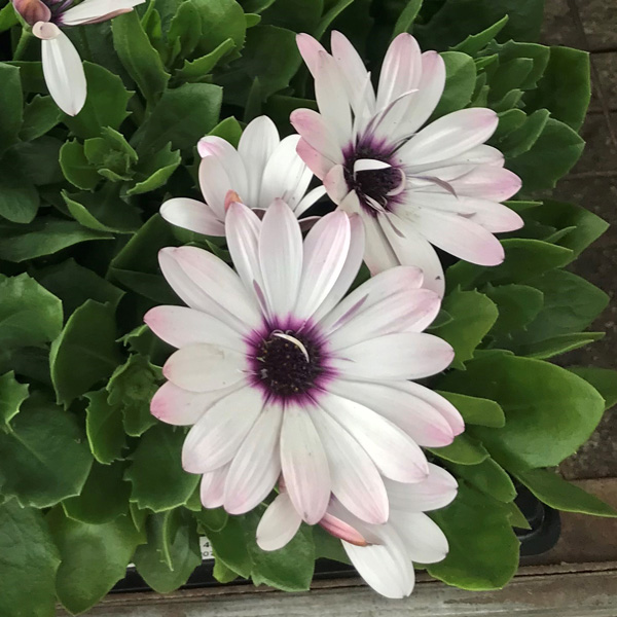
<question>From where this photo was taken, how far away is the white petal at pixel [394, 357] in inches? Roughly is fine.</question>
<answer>approximately 9 inches</answer>
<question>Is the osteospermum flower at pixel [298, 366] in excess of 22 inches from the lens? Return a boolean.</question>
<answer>false</answer>
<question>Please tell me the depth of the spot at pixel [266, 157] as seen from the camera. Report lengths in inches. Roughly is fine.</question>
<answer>approximately 10 inches</answer>
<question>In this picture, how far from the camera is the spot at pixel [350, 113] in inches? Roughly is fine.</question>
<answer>approximately 10 inches</answer>
